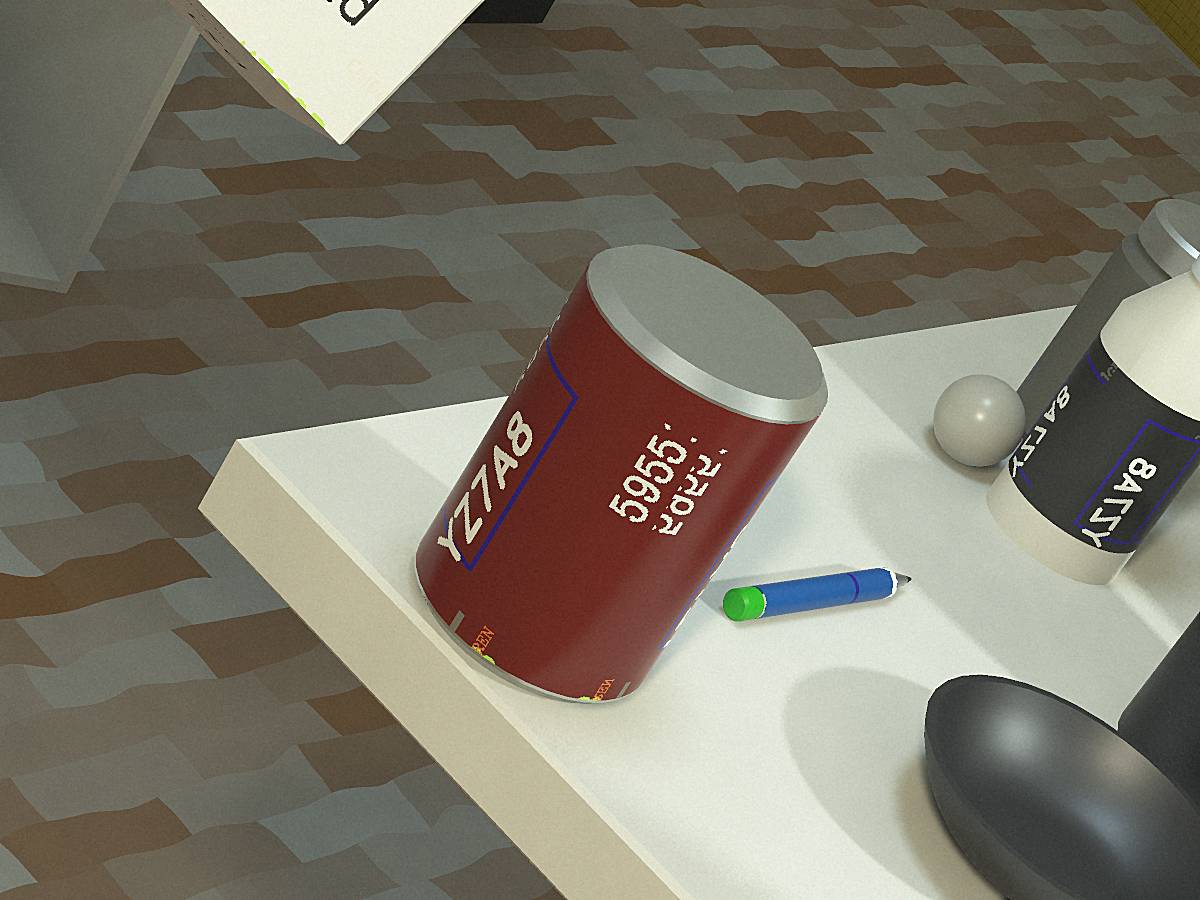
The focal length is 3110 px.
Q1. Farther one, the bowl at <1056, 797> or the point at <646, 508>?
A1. The bowl at <1056, 797>, it's more distant.

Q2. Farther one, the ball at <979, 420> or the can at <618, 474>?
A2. That would be the ball.

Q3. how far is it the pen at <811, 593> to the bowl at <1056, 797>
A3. About 9.7 cm apart.

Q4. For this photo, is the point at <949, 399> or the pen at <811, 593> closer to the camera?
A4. Going with the pen at <811, 593>.

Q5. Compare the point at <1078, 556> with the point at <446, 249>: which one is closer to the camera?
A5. The point at <1078, 556> is closer to the camera.

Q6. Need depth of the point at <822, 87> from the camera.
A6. I'd estimate 351.1 cm.

